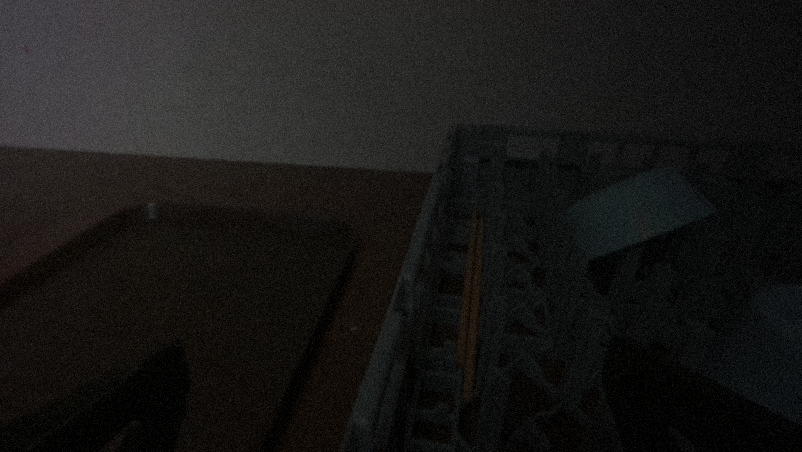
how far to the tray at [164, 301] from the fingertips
13.5 inches.
